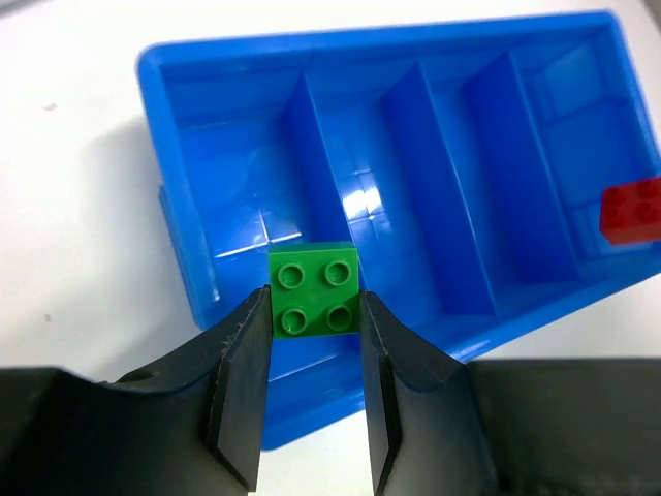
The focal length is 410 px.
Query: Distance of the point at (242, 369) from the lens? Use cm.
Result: Depth: 9.4cm.
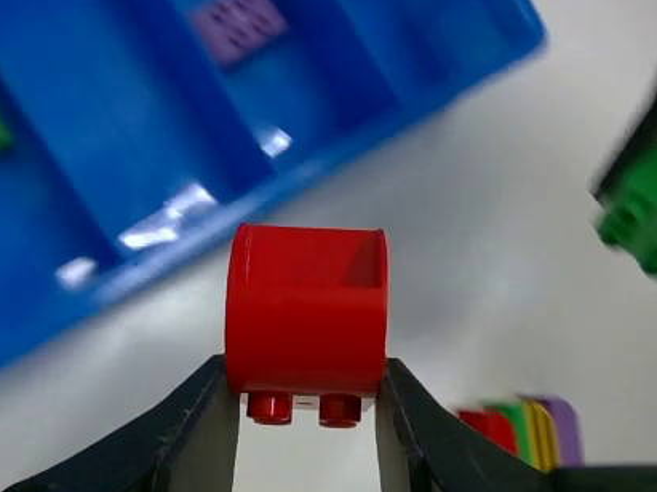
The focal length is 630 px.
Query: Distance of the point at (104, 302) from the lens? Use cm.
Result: Depth: 24.8cm.
